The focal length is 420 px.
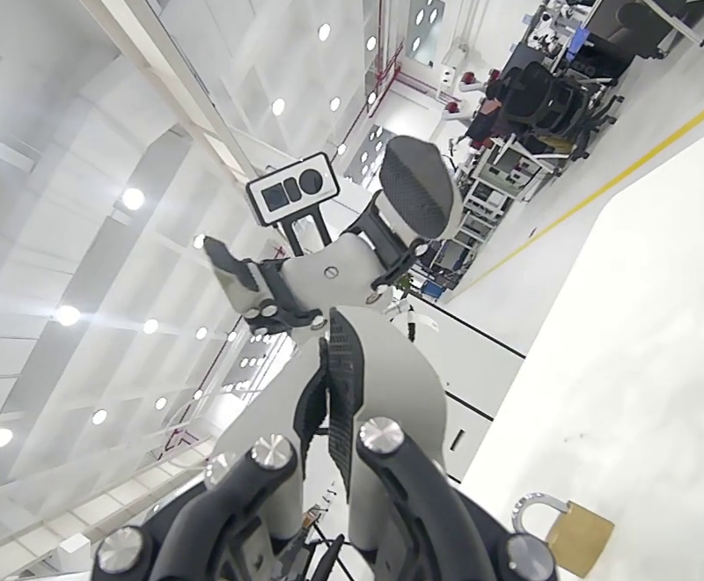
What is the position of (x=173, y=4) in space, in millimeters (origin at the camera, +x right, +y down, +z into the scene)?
(-1380, -2278, 3331)

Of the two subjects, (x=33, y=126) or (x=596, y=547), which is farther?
(x=33, y=126)

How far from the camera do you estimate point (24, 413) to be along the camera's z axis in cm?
351.8

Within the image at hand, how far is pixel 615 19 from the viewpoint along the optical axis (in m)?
3.504

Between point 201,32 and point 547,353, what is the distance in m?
4.196

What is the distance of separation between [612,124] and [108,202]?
4.543 meters

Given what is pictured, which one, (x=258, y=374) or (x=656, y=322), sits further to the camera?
(x=258, y=374)

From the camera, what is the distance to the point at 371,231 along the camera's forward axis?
261 millimetres

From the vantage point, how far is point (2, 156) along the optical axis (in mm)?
2631

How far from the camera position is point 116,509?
4993 mm

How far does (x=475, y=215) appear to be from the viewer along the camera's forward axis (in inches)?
244.26

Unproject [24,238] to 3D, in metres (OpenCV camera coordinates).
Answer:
(-2.398, -0.421, 2.894)

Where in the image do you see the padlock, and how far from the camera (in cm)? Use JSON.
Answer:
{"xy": [578, 540], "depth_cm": 28.5}

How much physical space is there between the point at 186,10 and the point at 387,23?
12.154 feet

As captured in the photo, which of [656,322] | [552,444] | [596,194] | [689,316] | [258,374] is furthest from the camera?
[258,374]

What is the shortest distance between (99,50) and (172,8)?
0.725 m

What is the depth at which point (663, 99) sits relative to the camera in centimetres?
307.9

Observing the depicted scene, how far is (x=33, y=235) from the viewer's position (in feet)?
9.713
